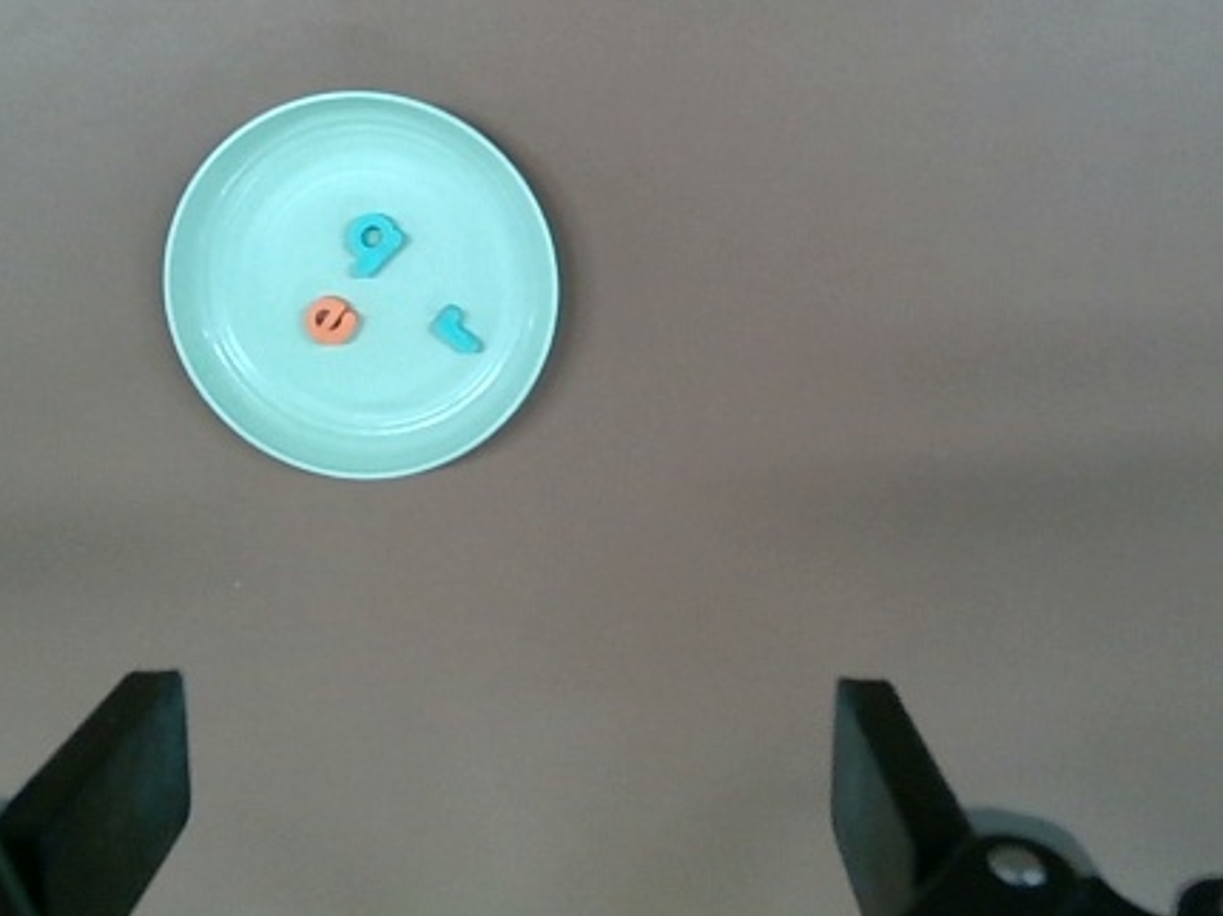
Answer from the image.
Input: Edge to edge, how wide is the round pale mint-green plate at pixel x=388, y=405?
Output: Around 19.9 cm
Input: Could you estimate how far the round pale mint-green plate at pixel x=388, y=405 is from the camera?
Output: Around 58.6 cm
